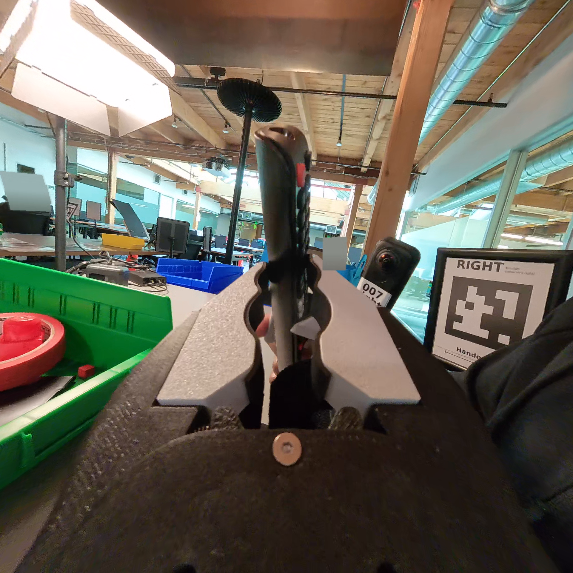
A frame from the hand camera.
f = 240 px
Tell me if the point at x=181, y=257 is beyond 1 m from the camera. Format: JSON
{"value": true}

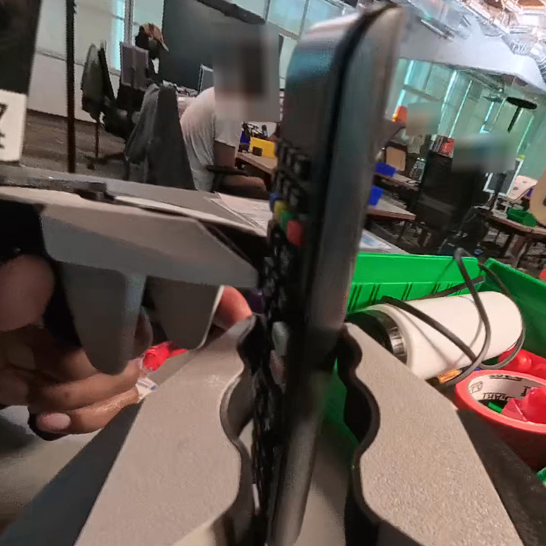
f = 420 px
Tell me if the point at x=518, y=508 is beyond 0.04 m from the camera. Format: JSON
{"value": true}

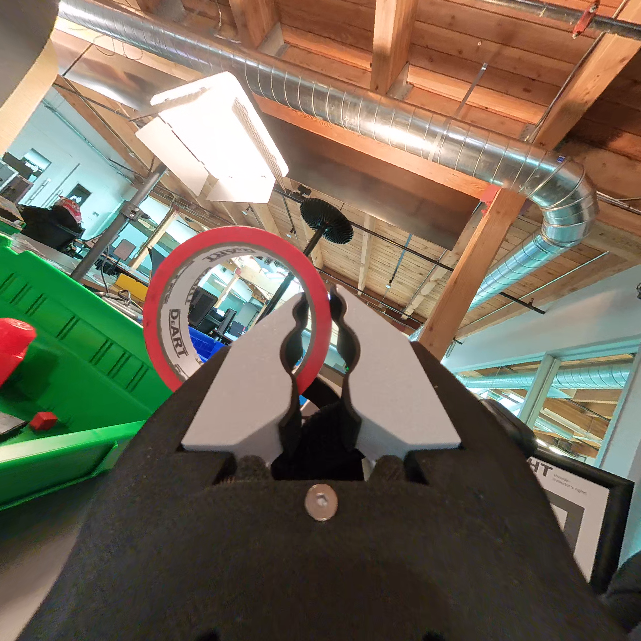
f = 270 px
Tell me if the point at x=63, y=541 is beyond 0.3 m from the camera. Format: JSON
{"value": false}

